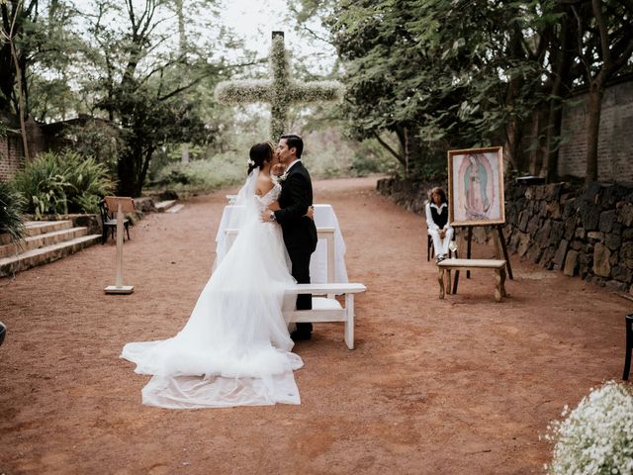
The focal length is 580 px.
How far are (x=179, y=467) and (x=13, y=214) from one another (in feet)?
26.2

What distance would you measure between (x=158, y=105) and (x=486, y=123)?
11.5 meters

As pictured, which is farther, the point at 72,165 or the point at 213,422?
the point at 72,165

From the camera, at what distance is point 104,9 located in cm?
1864

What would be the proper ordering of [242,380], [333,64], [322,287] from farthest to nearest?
[333,64]
[322,287]
[242,380]

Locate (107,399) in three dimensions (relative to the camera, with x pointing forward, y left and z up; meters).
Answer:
(4.14, 1.49, -1.15)

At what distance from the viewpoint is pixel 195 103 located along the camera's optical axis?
20.5 meters

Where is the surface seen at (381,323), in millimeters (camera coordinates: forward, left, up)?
(6398, -715, -944)

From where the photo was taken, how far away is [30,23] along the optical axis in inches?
661

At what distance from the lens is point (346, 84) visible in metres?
17.0

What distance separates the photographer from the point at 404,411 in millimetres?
3916

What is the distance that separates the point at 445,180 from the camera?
16219mm

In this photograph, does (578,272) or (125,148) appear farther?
(125,148)

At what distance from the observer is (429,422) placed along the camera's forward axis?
374cm

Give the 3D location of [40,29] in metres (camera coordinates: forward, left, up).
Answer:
(16.88, 8.05, 6.06)

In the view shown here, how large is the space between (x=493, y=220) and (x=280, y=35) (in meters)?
4.08

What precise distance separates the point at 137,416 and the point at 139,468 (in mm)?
744

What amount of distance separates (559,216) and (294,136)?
584 centimetres

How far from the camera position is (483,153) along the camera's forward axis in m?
8.73

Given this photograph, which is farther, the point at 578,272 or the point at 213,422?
the point at 578,272

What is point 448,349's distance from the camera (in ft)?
17.6

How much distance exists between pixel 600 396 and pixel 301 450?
66.5 inches

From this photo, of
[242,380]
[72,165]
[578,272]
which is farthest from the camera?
[72,165]
